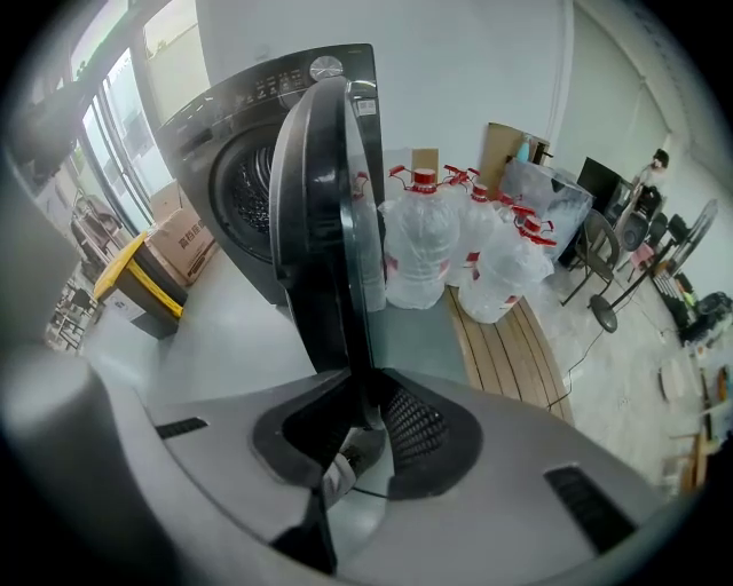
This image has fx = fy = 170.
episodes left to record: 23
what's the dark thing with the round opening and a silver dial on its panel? It's a front-loading washing machine or dryer.
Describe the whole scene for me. A fisheye view of a bright indoor room, with a dark front-loading machine against a pale wall and its round door swung open towards the camera. Large clear plastic bottles with red caps and handles stand to the right of it, with chairs and assorted equipment further back. On the left there are cardboard boxes, a dark bin with a yellow rim and tall glass doors or windows.
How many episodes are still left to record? There are 23 episodes left to record.
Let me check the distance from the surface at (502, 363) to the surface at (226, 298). approximately 160.1 cm
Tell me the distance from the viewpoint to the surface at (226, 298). approximately 91.4 cm
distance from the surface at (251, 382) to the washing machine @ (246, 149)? approximately 85.3 cm
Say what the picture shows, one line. A wide-angle wrist or gripper camera view of an open dark front-loading laundry machine beside big clear bottles with red caps in a cluttered room.
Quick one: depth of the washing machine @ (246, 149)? approximately 31.7 cm
